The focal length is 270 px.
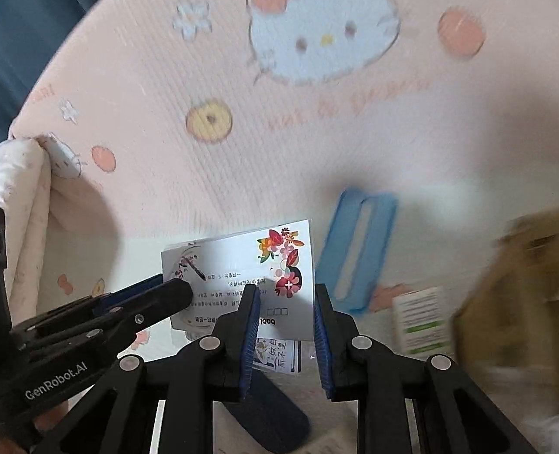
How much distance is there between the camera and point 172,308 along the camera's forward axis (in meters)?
0.154

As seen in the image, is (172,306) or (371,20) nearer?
(172,306)

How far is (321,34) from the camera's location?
10.22 inches

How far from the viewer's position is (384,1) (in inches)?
7.90

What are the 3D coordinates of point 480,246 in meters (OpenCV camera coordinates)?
(0.222, 0.024, 0.234)

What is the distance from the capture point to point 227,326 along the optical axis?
3.66 inches

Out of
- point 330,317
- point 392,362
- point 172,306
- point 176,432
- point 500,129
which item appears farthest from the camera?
point 500,129

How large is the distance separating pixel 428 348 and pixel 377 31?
33.7cm

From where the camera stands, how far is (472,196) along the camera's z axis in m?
0.247

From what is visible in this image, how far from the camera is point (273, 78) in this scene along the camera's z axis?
0.933 ft

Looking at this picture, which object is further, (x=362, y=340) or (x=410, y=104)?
(x=410, y=104)

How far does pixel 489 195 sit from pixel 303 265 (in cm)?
27.4

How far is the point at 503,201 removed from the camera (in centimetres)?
24.3

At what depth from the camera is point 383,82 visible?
0.877 feet

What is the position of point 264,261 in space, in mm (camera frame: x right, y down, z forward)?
(-7, 18, 136)

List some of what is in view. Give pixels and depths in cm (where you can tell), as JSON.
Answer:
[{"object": "pink cat-print mat", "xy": [324, 137]}, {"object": "small white-and-green box", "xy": [420, 319]}, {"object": "blue phone case", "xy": [361, 241]}, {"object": "open cardboard box", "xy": [541, 259]}, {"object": "packet", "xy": [237, 263], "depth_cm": 14.7}]

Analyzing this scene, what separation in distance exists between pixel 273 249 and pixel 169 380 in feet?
0.271
